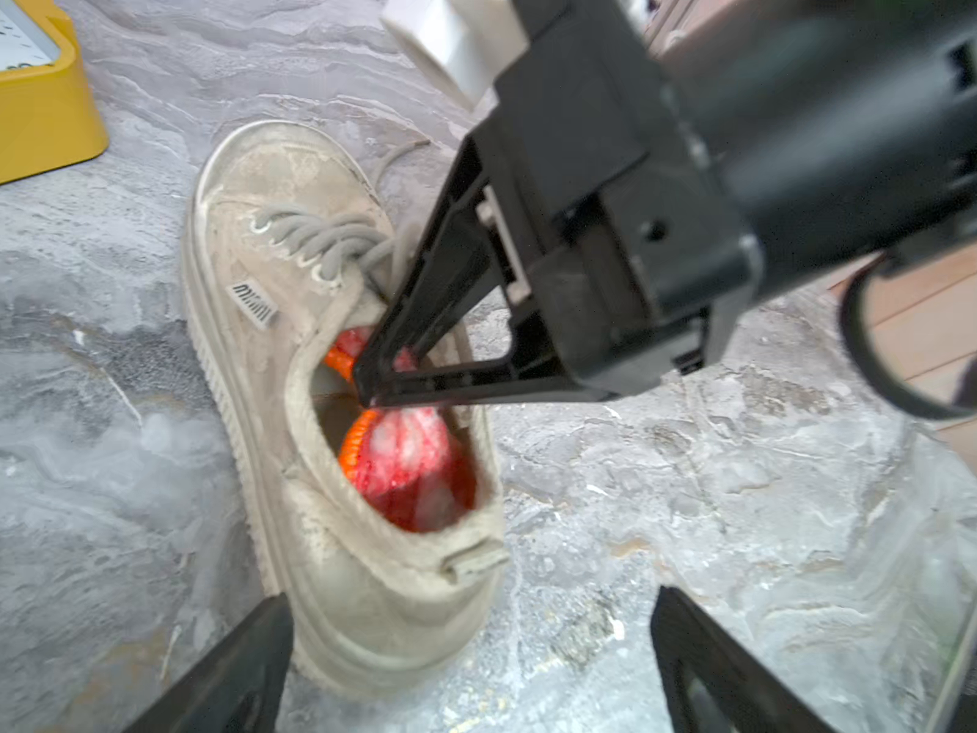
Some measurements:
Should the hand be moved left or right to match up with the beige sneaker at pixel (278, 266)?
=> left
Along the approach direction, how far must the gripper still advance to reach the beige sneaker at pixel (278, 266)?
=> 84 millimeters
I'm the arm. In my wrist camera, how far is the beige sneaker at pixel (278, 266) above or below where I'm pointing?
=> up by 55 millimeters
